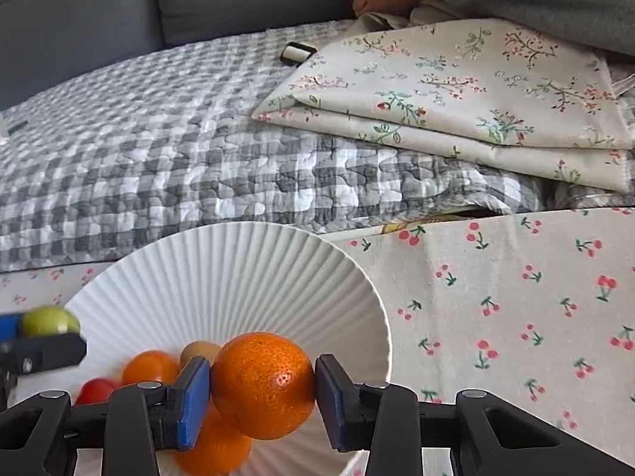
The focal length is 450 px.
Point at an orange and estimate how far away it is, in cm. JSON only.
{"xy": [263, 380], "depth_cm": 12.5}
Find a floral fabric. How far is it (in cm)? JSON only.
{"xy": [502, 94], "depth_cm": 32.4}
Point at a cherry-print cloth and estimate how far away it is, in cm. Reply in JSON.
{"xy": [602, 321], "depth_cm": 19.5}
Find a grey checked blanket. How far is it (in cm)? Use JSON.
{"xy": [137, 151], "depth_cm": 39.7}
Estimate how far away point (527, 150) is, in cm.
27.6
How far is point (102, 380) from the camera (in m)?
0.217
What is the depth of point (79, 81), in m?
0.753
